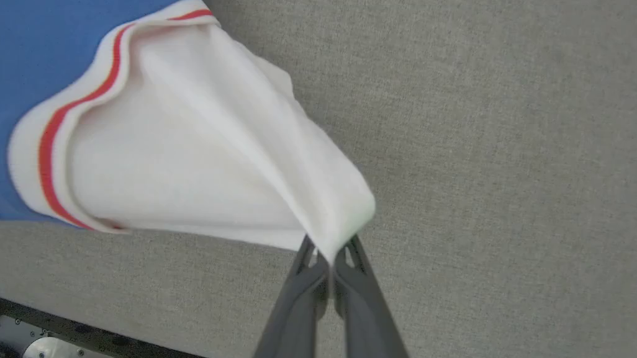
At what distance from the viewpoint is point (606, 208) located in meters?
0.176

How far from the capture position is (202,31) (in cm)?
16.4

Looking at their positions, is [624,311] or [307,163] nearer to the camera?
[307,163]

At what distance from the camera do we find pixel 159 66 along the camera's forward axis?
0.146 meters

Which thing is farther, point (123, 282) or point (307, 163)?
point (123, 282)

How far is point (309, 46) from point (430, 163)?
0.106 m

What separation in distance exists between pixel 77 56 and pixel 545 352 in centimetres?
33.3

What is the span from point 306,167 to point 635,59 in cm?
23.7

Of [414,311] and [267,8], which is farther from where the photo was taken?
[267,8]

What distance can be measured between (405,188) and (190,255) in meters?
0.146

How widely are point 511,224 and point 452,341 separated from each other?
0.083m

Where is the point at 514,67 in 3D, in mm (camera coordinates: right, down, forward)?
(123, -70, 190)

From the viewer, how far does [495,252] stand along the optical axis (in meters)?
0.181

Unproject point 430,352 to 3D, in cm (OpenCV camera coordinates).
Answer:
(7.2, 11.2, 18.1)

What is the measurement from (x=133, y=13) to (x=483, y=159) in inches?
8.74

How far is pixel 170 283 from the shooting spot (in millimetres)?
201

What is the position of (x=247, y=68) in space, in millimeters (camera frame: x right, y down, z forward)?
(-32, -50, 147)

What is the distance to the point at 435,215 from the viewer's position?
0.607 feet

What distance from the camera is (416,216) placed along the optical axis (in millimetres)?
186

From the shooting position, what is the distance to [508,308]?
0.585 feet

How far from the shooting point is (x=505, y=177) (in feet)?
0.600
